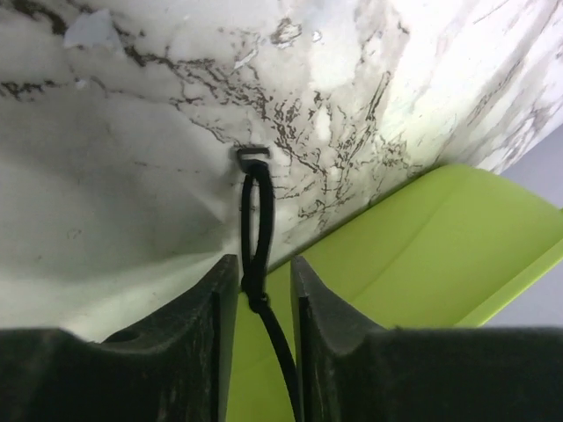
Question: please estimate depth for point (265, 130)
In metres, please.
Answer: I'd estimate 0.113 metres.

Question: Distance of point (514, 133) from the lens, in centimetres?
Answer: I'd estimate 28.9 centimetres.

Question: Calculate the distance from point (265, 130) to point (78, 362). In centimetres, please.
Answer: I get 8.6 centimetres.

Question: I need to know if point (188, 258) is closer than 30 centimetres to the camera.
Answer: Yes.

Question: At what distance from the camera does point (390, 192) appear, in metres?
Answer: Its depth is about 0.224 metres.

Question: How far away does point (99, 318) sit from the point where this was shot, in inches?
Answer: About 5.5 inches.

